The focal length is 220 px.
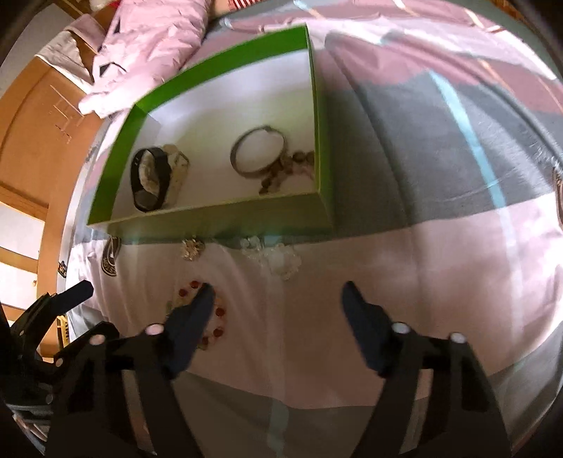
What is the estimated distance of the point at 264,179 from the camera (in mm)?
189

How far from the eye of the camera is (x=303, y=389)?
0.130 m

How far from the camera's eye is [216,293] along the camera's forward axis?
17.9 centimetres

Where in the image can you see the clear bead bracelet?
(278, 257)

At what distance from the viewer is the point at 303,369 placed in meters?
0.136

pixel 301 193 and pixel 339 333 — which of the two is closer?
pixel 301 193

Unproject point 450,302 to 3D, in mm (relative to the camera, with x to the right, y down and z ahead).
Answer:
(122, 52, 110)

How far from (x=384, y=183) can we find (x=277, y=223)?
90 millimetres

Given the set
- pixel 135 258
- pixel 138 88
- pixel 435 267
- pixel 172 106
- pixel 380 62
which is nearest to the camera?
pixel 435 267

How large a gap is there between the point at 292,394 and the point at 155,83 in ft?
1.896

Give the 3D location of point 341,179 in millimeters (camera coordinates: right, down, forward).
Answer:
(50, -40, 167)

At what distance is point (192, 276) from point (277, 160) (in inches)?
5.33

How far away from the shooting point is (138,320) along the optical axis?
0.208m

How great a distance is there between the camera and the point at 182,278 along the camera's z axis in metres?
0.198

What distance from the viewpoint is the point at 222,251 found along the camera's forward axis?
0.617 ft

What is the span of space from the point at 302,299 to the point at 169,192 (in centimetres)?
18.2

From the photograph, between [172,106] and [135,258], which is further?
[172,106]

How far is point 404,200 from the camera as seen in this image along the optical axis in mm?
143
